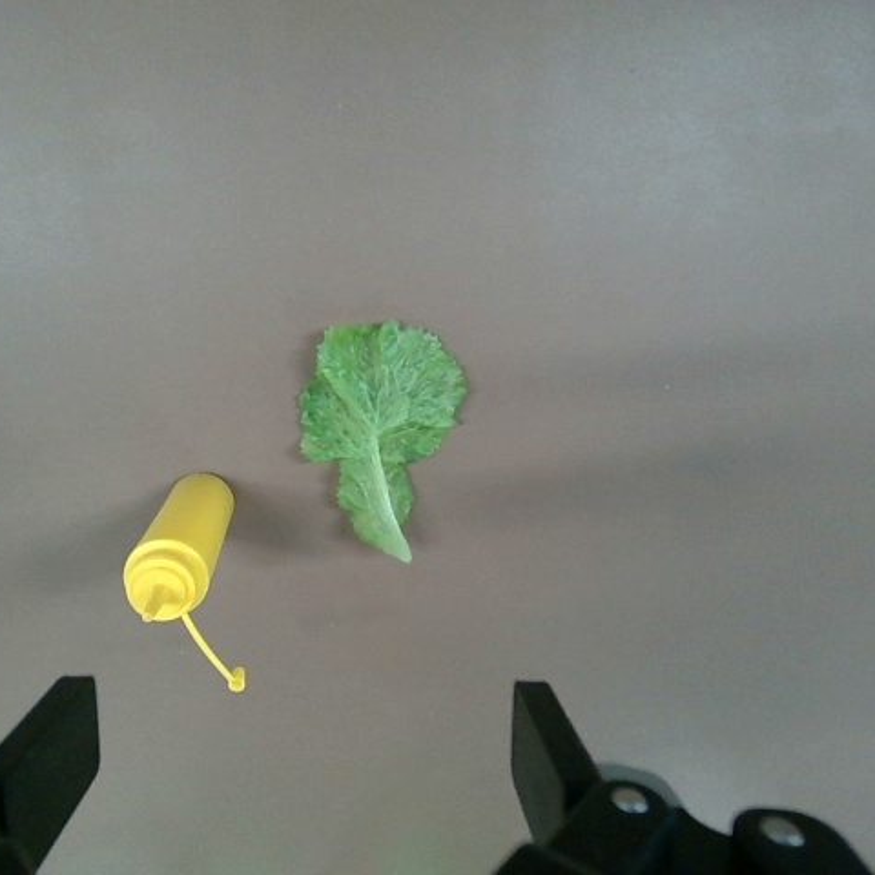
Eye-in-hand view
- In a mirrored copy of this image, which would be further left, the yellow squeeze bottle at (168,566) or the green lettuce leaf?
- The green lettuce leaf.
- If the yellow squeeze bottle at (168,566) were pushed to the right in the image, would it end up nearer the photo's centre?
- Yes.
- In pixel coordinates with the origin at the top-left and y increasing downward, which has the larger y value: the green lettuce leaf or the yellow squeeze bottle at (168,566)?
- The yellow squeeze bottle.
